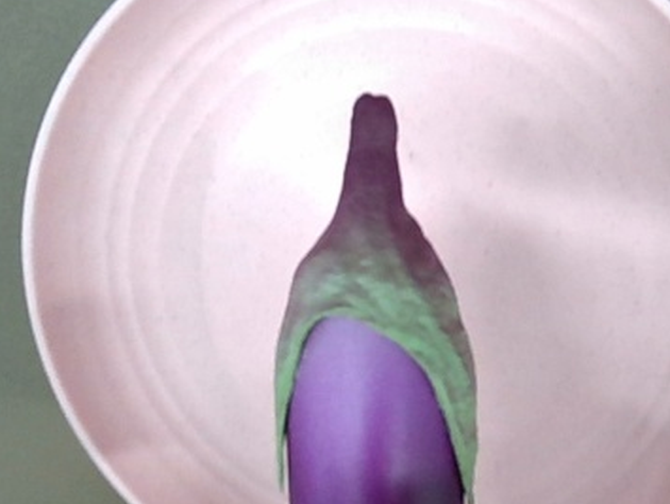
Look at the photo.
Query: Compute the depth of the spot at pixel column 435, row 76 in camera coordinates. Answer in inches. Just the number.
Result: 7.7
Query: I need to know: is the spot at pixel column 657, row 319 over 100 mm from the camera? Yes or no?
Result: Yes.
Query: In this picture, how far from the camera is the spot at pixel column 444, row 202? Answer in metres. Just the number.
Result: 0.203
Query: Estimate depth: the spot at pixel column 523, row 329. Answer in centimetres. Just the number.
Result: 20.5
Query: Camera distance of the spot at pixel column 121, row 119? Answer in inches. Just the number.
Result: 8.2
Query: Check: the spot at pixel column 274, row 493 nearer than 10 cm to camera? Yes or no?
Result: No.
